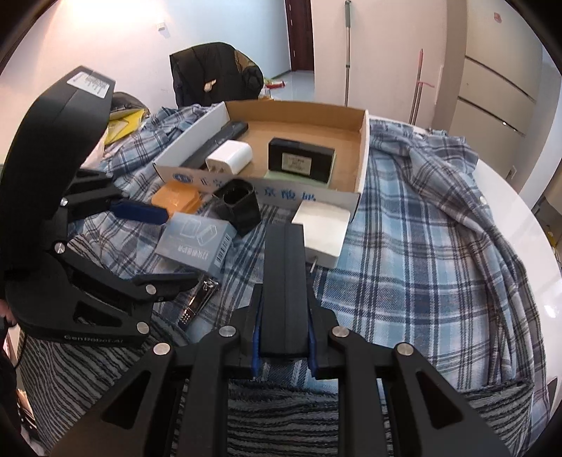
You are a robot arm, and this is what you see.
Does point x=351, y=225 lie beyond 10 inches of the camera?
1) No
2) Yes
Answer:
1
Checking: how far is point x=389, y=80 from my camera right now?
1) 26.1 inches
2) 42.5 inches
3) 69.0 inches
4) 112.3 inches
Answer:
2
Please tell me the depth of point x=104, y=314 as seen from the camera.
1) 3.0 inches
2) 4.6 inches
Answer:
1
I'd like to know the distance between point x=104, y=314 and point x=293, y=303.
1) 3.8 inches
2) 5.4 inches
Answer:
1
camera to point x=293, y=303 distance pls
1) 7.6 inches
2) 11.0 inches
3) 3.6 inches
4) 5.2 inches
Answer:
3
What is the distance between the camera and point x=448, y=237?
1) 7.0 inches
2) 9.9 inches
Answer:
1
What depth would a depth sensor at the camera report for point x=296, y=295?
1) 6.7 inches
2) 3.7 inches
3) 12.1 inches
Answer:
2
